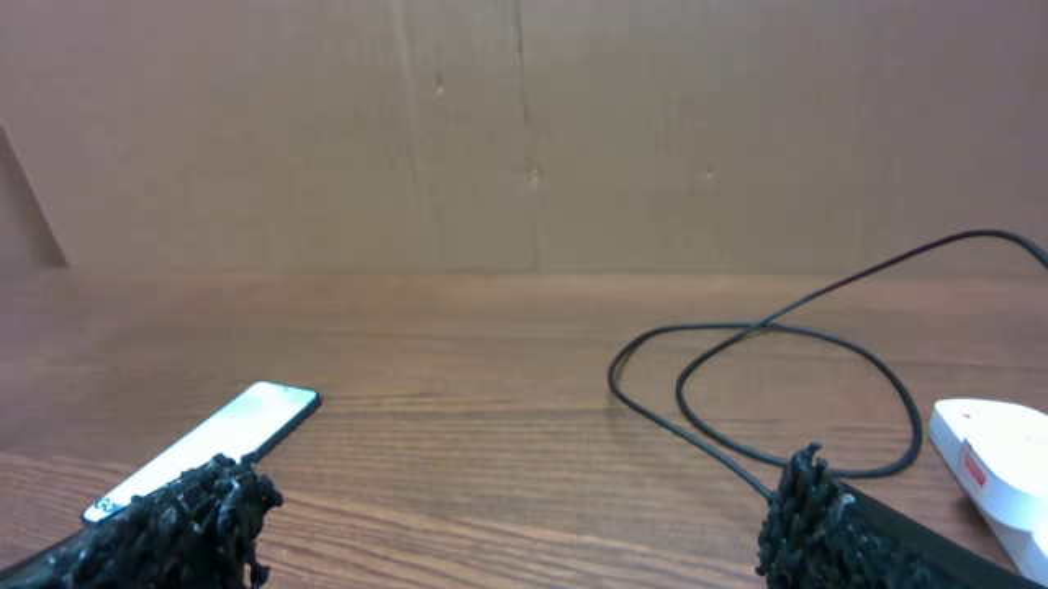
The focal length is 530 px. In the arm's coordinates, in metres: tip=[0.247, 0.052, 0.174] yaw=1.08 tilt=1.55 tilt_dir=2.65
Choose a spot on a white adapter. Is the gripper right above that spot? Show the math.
White adapter: at (988, 434)
Going straight down, the gripper lands: below the picture
Gap right in the picture ≈ 0.246 m
Gap up in the picture ≈ 0.161 m
Picture right, in the arm's axes = (cos(yaw), sin(yaw)) = (cos(1.08), sin(1.08)) = (0.471, 0.882)
Picture up, in the arm's axes = (-sin(yaw), cos(yaw)) = (-0.882, 0.471)
Move = gap right × picture right + gap up × picture up = 0.246 × (0.471, 0.882) + 0.161 × (-0.882, 0.471) = (-0.026, 0.293) m
Goal = tip + move = (0.247, 0.052) + (-0.026, 0.293) = (0.221, 0.345) m
Length of the move = √((-0.026)² + 0.293²) = 0.294 m
Lined up (within 0.02 m)? 0.294 ≥ 0.02, so no
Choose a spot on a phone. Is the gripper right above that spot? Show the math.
Phone: at (249, 426)
Going straight down, the gripper lands: below the picture
Gap right in the picture ≈ -0.233 m
Gap up in the picture ≈ 0.255 m
Picture right, in the arm's axes = (cos(yaw), sin(yaw)) = (cos(1.08), sin(1.08)) = (0.471, 0.882)
Picture up, in the arm's axes = (-sin(yaw), cos(yaw)) = (-0.882, 0.471)
Move = gap right × picture right + gap up × picture up = -0.233 × (0.471, 0.882) + 0.255 × (-0.882, 0.471) = (-0.335, -0.085) m
Goal = tip + move = (0.247, 0.052) + (-0.335, -0.085) = (-0.088, -0.033) m
Length of the move = √((-0.335)² + (-0.085)²) = 0.346 m
Lined up (within 0.02 m)? 0.346 ≥ 0.02, so no
